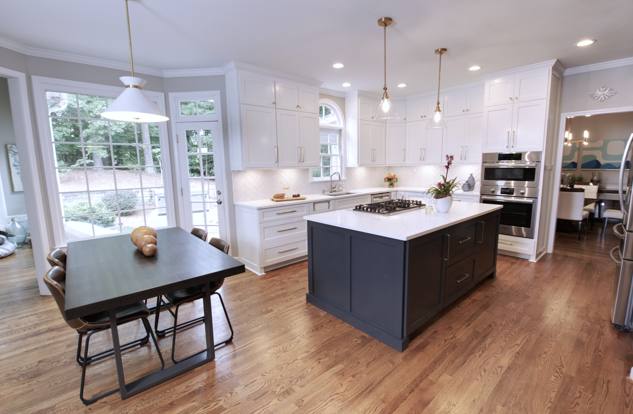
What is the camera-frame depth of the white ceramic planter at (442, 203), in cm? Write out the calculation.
Edge pixels: (434, 202), (452, 202)
Real size parallel to the image plane ~ 18.5 cm
Size in pixels = 452 - 434 = 18 px
Focal length ~ 280 px
Depth = focal length * real size / size in pixels = 280 * 18.5 / 18 = 287.8 cm
